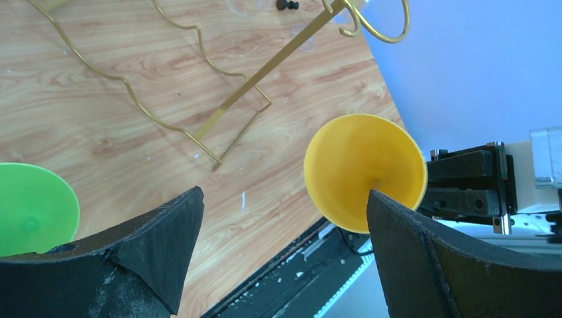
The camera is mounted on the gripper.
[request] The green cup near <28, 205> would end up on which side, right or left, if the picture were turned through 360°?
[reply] Left
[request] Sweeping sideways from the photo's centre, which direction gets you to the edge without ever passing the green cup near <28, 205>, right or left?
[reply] Right
